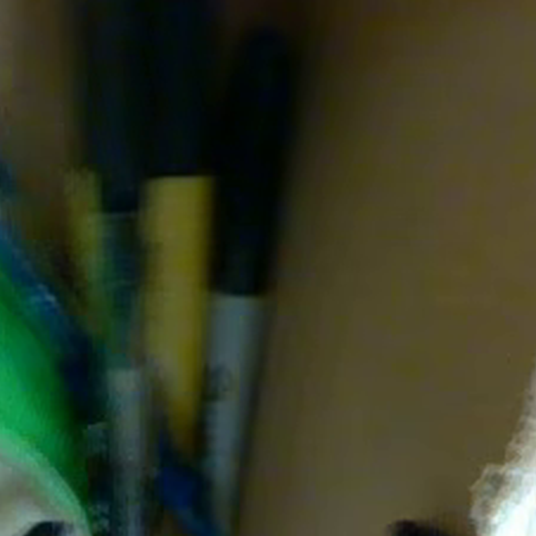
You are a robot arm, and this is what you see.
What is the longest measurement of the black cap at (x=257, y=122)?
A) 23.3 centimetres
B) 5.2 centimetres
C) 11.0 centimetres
B
